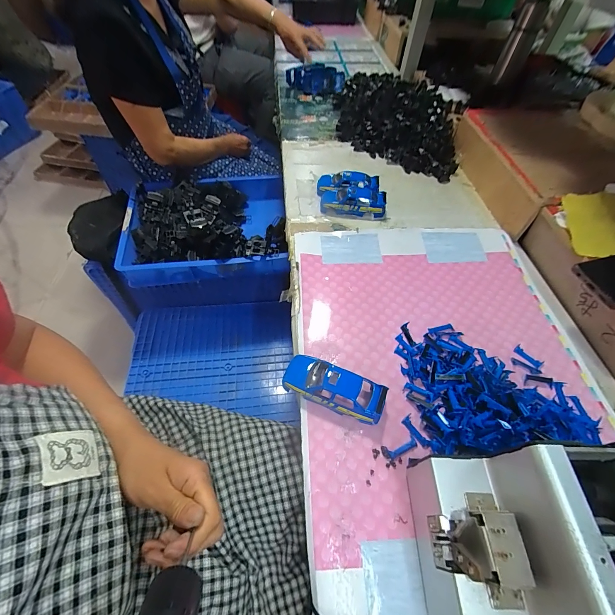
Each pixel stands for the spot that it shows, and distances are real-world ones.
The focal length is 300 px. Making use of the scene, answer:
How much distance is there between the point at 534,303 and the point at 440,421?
291mm

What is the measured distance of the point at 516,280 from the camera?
527mm

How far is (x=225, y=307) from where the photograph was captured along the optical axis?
102.7 centimetres

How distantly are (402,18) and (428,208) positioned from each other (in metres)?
1.146

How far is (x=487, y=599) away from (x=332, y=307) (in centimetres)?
34.7

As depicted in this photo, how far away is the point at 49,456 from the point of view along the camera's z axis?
0.216 m

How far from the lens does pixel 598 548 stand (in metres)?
0.197

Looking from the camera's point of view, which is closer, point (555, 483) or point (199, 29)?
point (555, 483)

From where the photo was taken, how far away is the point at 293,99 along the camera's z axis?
3.162 feet

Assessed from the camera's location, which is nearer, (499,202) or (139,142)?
(499,202)

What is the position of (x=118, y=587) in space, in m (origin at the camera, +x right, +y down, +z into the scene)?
(-0.141, 0.208, 0.227)

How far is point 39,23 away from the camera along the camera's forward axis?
711 mm

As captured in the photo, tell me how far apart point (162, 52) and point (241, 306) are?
0.711m

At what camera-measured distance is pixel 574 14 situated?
2.844 ft

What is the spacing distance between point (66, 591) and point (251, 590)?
0.271 metres

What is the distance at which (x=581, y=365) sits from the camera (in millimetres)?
436

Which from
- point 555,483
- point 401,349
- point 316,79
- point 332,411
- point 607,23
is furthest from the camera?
point 607,23

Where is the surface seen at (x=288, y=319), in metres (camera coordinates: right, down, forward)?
(-0.063, 0.040, 1.002)

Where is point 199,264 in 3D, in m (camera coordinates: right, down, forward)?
(-0.275, -0.111, 0.780)

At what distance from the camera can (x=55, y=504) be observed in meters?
0.206

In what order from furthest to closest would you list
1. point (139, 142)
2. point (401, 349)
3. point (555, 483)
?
point (139, 142)
point (401, 349)
point (555, 483)

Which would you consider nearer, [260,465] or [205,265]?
[260,465]

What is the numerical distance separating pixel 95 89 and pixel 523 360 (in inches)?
45.35
